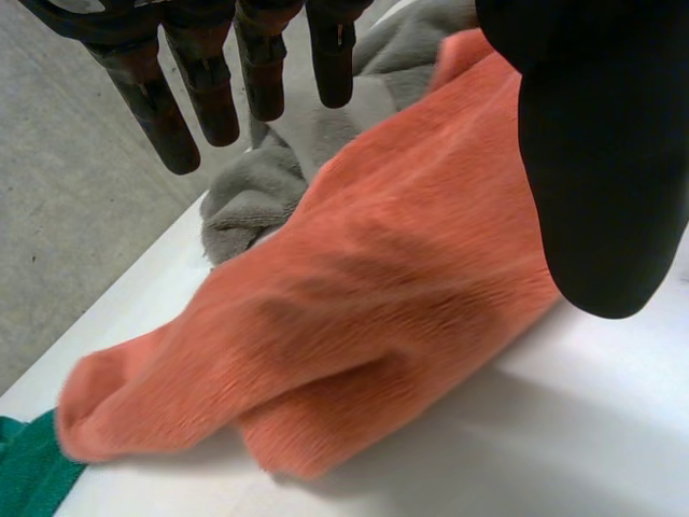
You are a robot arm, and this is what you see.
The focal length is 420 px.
Does the point at column 33, row 195 appear deeper in the image than the point at column 243, row 473? Reply YES or NO.
=> YES
What's the depth to the point at column 196, row 488, in m?
=> 0.238 m
Where along the depth axis is the point at column 219, row 461, counting from the camera, in m?
=> 0.241 m
